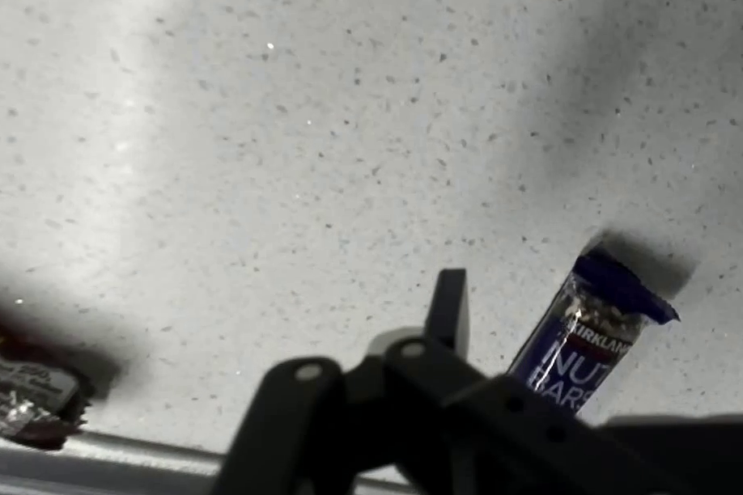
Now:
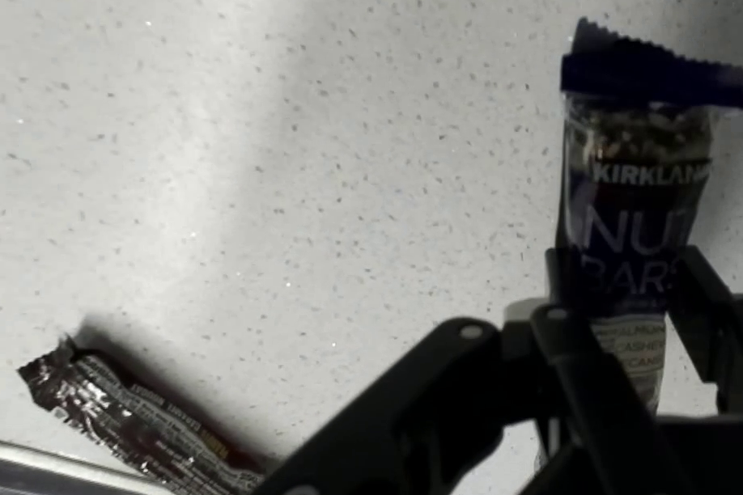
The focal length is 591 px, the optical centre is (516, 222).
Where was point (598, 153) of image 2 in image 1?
moved
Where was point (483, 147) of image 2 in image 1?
out of view
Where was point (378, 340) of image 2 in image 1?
[200, 145]
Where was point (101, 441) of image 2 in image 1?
out of view
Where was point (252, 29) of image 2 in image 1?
out of view
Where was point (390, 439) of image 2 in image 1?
on the gripper
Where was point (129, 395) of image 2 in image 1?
out of view
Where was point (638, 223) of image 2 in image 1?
moved
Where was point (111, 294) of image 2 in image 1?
out of view
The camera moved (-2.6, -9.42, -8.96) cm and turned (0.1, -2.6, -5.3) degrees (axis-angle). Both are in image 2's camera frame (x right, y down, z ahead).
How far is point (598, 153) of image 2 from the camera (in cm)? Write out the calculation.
Match in image 1: it moved, so can't triangulate
Estimated depth ≈ 13.2 cm
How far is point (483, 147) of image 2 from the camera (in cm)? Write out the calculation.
Match in image 1: out of view, so can't triangulate
Estimated depth ≈ 25.4 cm
